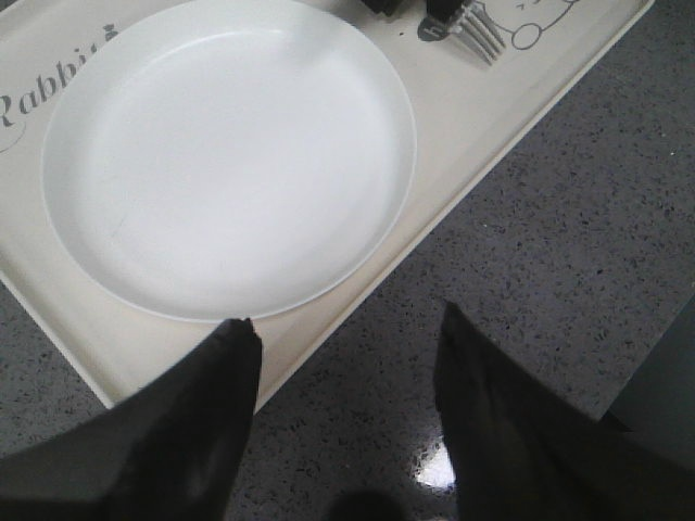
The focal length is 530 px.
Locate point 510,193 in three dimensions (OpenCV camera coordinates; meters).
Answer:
(0.084, -0.022, 0.274)

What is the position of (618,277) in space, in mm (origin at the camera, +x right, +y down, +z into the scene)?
(129, 20, 257)

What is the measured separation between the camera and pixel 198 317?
0.236 meters

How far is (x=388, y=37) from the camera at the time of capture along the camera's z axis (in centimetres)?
31.1

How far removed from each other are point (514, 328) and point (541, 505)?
0.596 ft

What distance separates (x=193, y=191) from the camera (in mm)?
273

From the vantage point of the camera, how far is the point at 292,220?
26.6cm

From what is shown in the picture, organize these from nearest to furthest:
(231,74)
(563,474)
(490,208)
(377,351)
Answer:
(563,474)
(377,351)
(490,208)
(231,74)

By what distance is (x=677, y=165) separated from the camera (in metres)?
0.279

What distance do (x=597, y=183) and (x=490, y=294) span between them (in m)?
0.084

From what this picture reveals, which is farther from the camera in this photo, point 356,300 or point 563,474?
point 356,300

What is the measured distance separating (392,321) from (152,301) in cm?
11.0

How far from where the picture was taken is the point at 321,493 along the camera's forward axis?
0.735 ft

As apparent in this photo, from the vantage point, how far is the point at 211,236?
0.865 feet

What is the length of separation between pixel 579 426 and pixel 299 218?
0.201 metres

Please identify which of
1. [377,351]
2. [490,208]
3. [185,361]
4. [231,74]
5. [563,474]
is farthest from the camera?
[231,74]

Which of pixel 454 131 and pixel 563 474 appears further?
pixel 454 131

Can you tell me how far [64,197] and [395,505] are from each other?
20.7cm

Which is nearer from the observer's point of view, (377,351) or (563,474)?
(563,474)

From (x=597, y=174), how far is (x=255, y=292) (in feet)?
0.606

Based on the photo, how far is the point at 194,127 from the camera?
0.943 feet

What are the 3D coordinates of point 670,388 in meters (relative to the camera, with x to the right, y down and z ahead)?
(0.146, 0.069, 0.243)

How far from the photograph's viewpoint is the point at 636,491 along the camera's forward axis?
62 millimetres
